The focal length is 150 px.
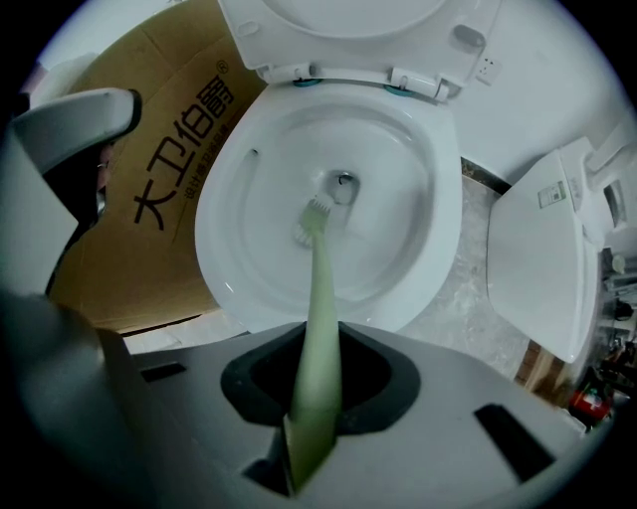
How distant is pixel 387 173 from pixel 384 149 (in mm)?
49

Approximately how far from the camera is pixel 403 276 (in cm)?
14.5

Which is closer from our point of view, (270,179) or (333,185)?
(270,179)

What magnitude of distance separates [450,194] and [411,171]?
0.346ft

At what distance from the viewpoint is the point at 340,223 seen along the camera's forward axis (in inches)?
14.03

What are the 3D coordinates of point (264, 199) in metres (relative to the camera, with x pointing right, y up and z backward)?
(-0.112, 0.102, -0.281)

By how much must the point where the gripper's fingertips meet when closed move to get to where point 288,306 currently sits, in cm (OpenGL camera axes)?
(-3.3, -1.7, -7.2)

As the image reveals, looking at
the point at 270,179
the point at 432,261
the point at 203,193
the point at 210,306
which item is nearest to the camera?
the point at 432,261

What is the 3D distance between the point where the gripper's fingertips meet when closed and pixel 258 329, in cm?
9.6

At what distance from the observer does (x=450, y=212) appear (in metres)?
0.141

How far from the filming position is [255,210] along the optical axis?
0.879ft

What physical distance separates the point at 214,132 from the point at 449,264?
487mm

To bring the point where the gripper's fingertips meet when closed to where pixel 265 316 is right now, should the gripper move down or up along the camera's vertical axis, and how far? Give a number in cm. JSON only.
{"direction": "down", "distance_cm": 2.5}

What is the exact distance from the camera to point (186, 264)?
0.957ft

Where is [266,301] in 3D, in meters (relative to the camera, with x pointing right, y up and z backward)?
(-0.067, -0.063, -0.173)

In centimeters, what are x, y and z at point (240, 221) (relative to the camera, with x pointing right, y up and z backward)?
(-14.0, 5.1, -24.2)

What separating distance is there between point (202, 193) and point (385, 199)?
33.1 cm

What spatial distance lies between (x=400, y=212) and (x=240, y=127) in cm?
32.5

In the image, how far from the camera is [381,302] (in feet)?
0.470

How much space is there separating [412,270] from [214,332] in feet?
2.891

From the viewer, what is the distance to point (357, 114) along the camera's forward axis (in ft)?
0.713

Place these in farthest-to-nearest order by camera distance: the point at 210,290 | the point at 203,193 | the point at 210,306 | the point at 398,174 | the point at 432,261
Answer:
the point at 210,306 → the point at 398,174 → the point at 203,193 → the point at 210,290 → the point at 432,261

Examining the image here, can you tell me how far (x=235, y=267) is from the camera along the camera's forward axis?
191 mm

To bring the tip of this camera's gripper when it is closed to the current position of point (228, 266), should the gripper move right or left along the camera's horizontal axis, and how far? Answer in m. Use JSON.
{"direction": "left", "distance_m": 0.117}

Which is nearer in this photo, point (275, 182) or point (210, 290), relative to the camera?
point (210, 290)

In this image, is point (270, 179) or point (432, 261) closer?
point (432, 261)

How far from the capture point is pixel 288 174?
0.311m
